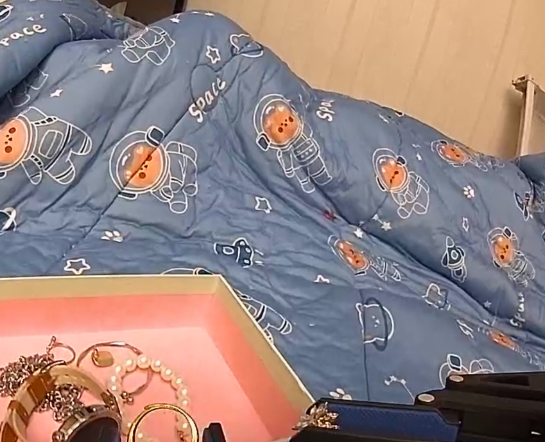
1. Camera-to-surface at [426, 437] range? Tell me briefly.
0.139 meters, roughly.
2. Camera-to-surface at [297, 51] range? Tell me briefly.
1.367 meters, roughly.
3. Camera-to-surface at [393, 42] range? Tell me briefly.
1.328 meters, roughly.
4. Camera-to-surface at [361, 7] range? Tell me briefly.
1.300 meters, roughly.
